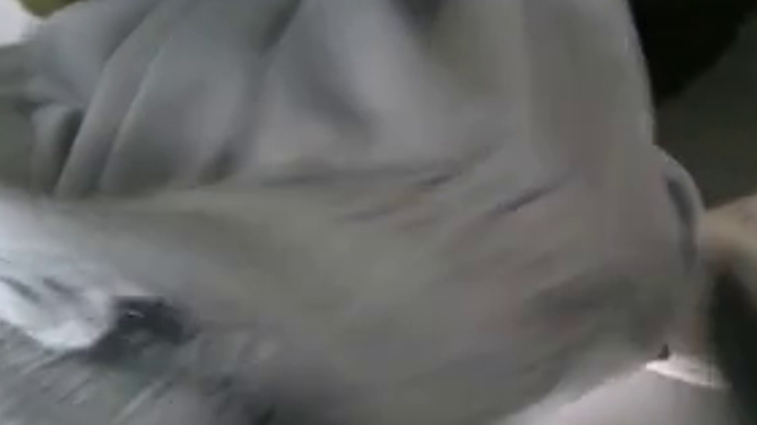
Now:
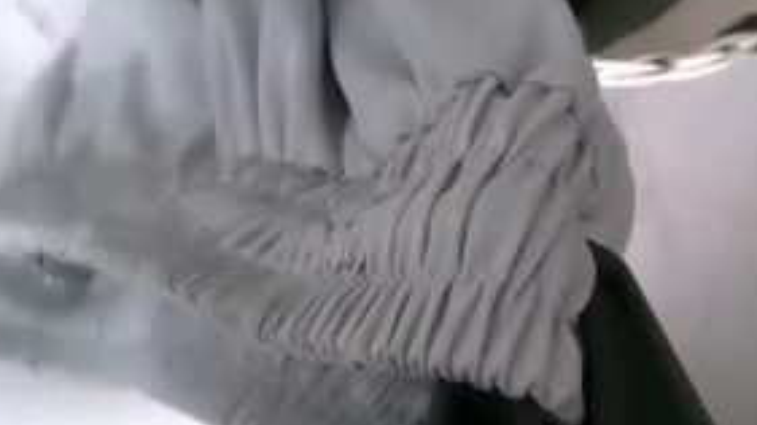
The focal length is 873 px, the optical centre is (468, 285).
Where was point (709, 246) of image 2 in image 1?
out of view
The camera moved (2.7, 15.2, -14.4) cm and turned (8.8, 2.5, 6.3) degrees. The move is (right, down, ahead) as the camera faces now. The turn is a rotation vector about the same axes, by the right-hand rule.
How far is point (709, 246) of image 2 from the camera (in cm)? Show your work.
In image 1: out of view, so can't triangulate
Depth ≈ 104.7 cm
